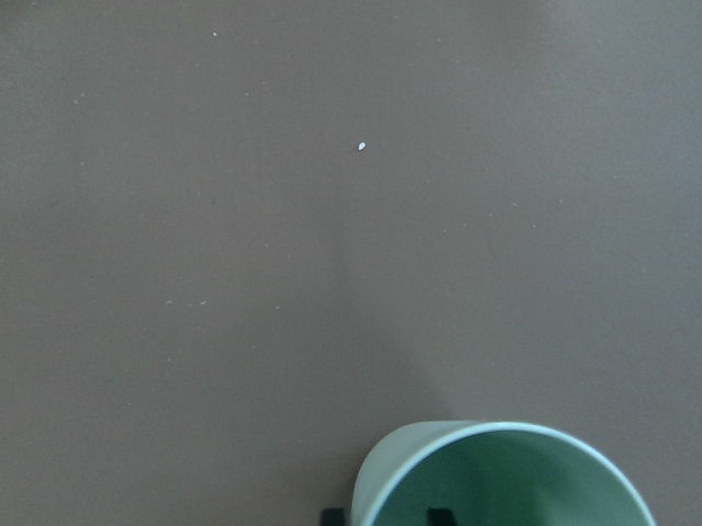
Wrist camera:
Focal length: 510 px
### Say the depth of the spot at pixel x=659, y=465.
Options: 20.2 centimeters | 40.2 centimeters
20.2 centimeters

### What depth would a depth sensor at the camera report for the spot at pixel x=13, y=480?
Options: 20.0 centimeters | 13.4 centimeters
20.0 centimeters

### Guess how far the spot at pixel x=158, y=114 is from the lens.
Options: 14.3 centimeters | 8.9 centimeters | 22.8 centimeters | 5.6 centimeters
22.8 centimeters

### If you stretched a string from the spot at pixel x=659, y=465 straight to the spot at pixel x=655, y=274, how long would it be?
Options: 4.2 centimeters | 14.4 centimeters | 7.7 centimeters
7.7 centimeters

### What is the depth value of the spot at pixel x=278, y=436?
Options: 12.9 centimeters | 20.3 centimeters | 50.2 centimeters | 31.9 centimeters
20.3 centimeters

### Estimate the distance between the camera and the spot at pixel x=561, y=397.
Options: 29.6 centimeters | 20.7 centimeters | 14.5 centimeters
20.7 centimeters

